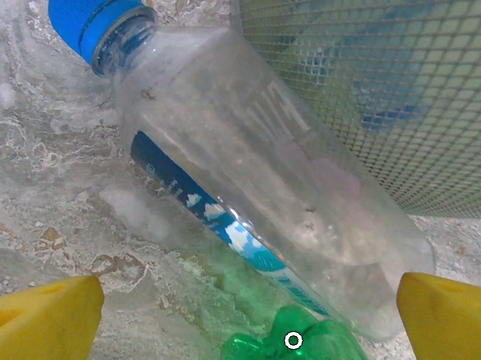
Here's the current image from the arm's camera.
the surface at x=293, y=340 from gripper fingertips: 1.2in
